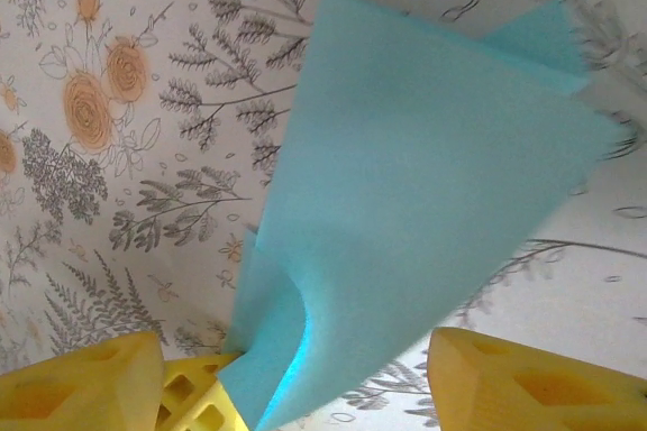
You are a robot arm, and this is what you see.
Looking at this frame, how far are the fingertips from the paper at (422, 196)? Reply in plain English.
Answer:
The paper lies roughly 7.0 centimeters from the fingertips.
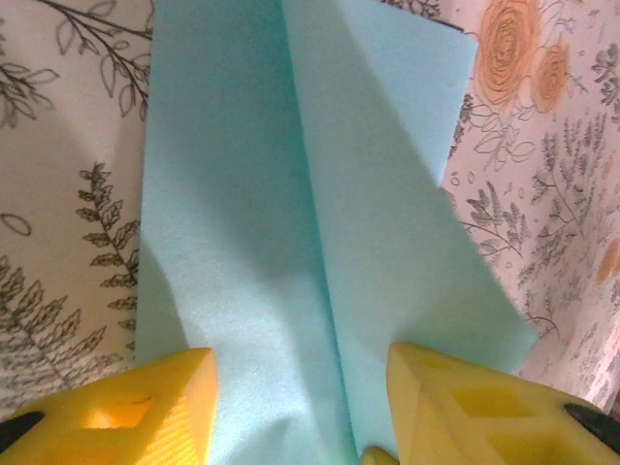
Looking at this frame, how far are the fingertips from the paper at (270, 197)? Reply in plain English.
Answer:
The paper at (270, 197) lies roughly 4.0 centimeters from the fingertips.
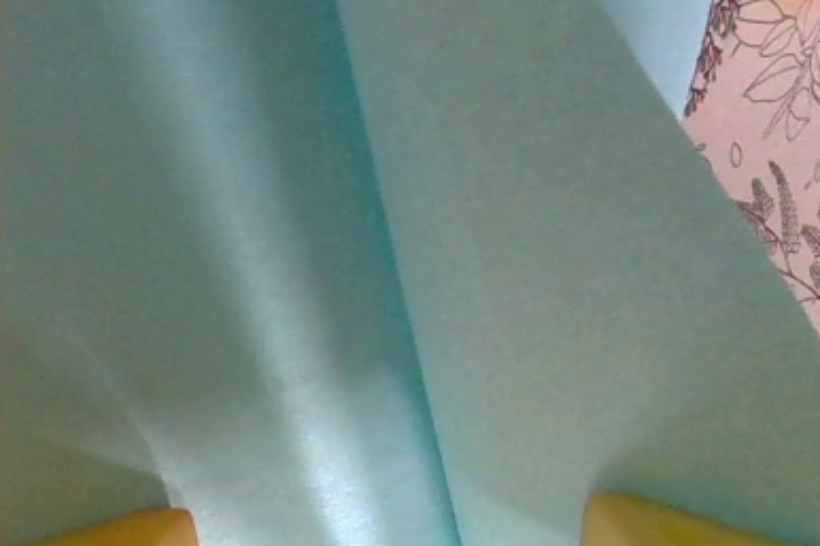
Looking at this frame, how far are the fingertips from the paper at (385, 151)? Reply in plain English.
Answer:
The paper at (385, 151) lies roughly 4.4 centimeters from the fingertips.
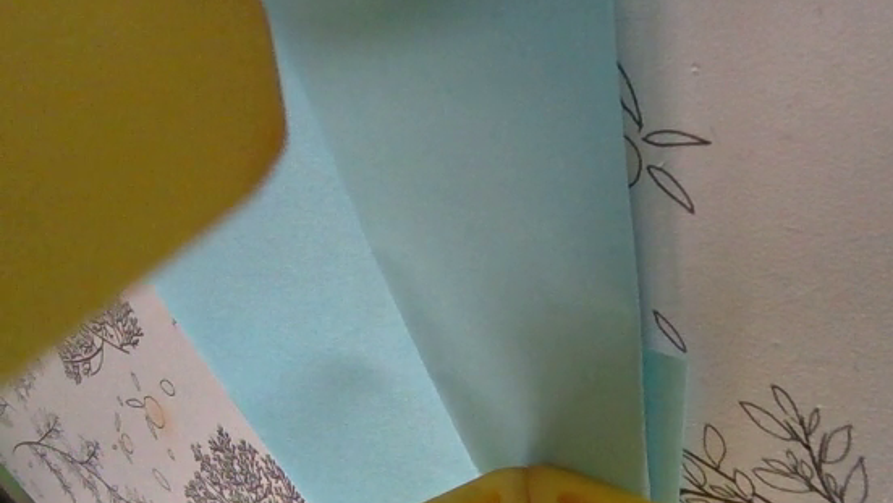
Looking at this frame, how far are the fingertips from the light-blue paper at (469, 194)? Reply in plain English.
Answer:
The light-blue paper at (469, 194) lies roughly 4.6 centimeters from the fingertips.
